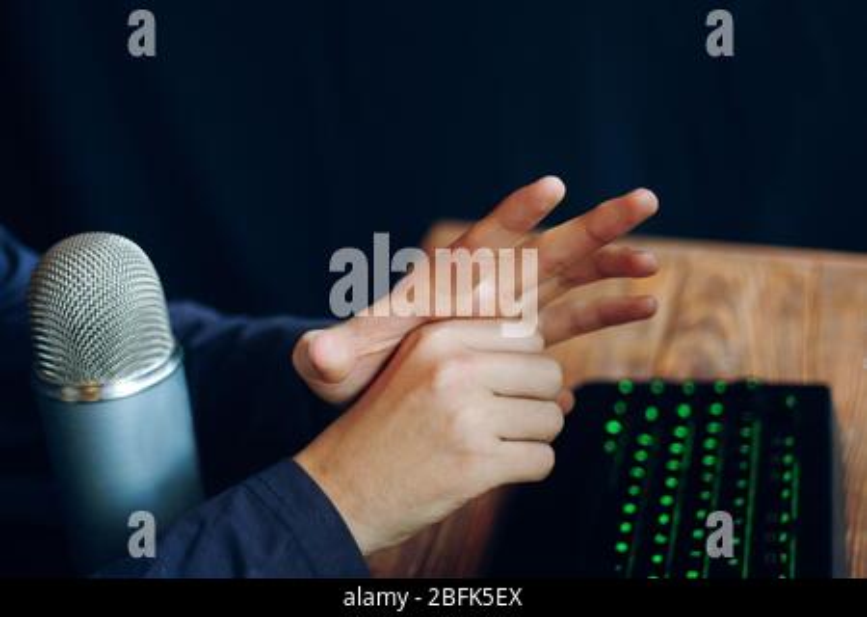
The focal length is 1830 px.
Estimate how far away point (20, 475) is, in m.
1.354
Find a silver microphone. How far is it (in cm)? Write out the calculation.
Position in the image: (110, 392)
Edges: (91, 234), (126, 554)
Size in the image = √((126 - 91)² + (554 - 234)²) = 322 px
Real size ≈ 19.2 cm
Distance from the camera = focal length × real size / size in the image = 1830 × 19.2 / 322 = 109.1 cm
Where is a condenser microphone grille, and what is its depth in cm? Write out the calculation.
Position in the image: (97, 313)
Edges: (89, 234), (105, 384)
Size in the image = √((105 - 89)² + (384 - 234)²) = 151 px
Real size ≈ 8.9 cm
Distance from the camera = focal length × real size / size in the image = 1830 × 8.9 / 151 = 107.9 cm
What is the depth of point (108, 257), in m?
1.082
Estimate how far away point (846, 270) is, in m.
1.543
